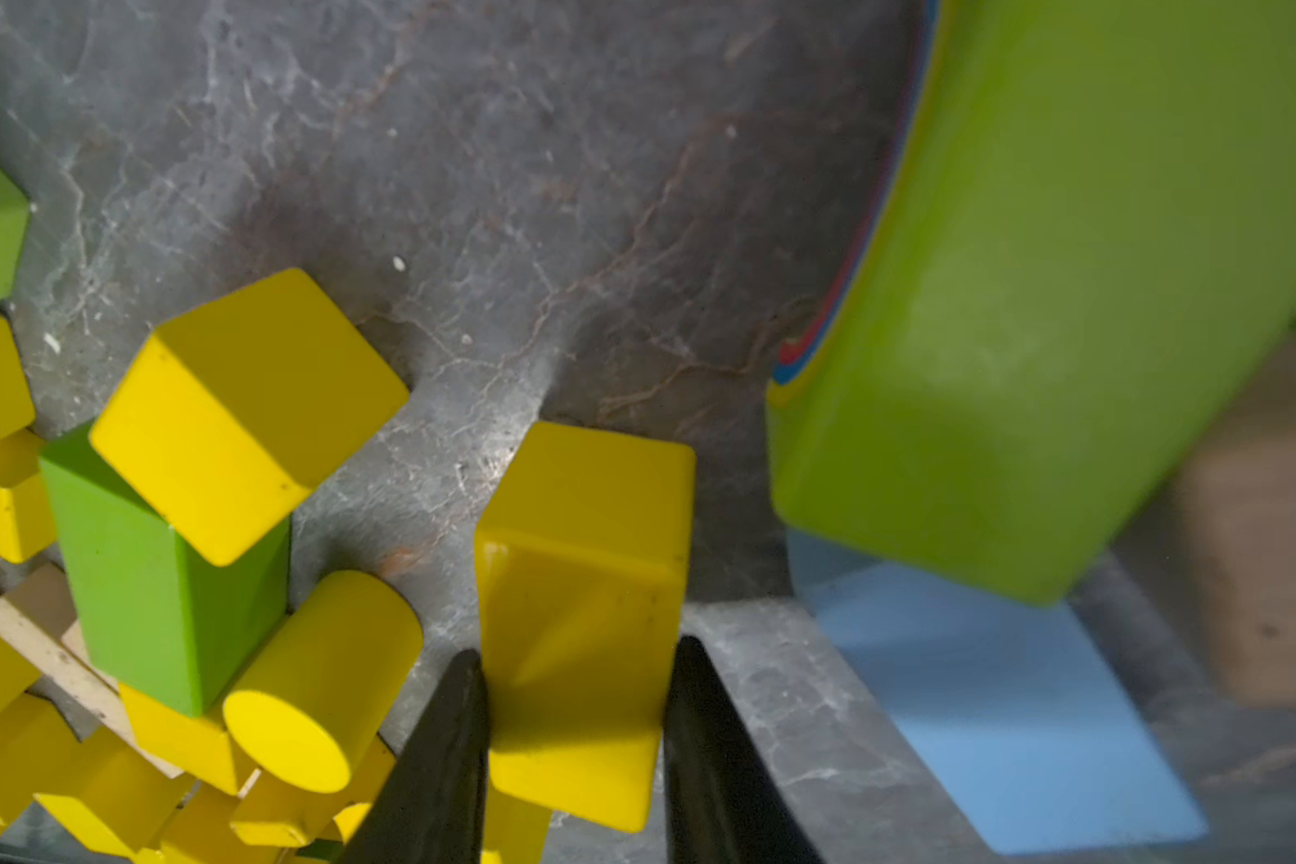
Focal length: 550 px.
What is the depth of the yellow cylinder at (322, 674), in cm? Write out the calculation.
True size ≈ 2.9 cm
Edge pixels: (270, 640), (384, 716)
Size in pixels = √((384 − 270)² + (716 − 640)²) = 137 px
Depth = focal length × true size ÷ size in pixels = 550 × 2.9 ÷ 137 = 11.6 cm
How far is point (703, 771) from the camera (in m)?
0.070
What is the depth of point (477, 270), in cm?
9.0
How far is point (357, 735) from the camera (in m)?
0.113
